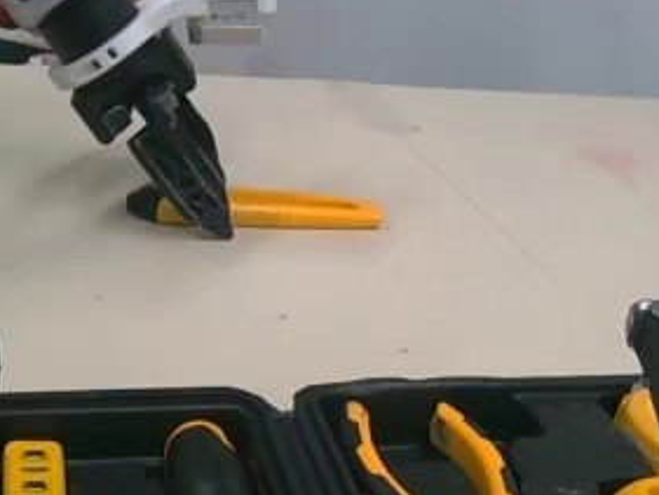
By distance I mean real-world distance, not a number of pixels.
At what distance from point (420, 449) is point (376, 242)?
200 millimetres

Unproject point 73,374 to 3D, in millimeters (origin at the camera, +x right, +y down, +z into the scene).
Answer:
(-102, 50, 358)

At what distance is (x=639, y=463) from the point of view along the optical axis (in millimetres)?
322

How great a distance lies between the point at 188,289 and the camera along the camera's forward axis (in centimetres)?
43.2

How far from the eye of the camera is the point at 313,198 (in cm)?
52.9

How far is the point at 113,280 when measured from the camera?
0.43 meters

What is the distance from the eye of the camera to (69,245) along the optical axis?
0.45 metres

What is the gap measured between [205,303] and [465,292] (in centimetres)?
14.0

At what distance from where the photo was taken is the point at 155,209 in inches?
19.13

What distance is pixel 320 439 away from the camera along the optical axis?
302 mm

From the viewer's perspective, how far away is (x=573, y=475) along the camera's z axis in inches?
12.20

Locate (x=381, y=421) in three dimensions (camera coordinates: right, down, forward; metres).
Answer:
(0.018, 0.062, 0.329)

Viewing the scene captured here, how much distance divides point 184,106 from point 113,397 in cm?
20.6

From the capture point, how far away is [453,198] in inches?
23.57

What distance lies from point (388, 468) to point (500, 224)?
11.66 inches

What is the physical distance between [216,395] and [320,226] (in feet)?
0.71

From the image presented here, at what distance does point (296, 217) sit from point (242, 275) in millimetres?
70

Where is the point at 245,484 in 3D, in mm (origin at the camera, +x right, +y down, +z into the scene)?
(-26, 73, 280)
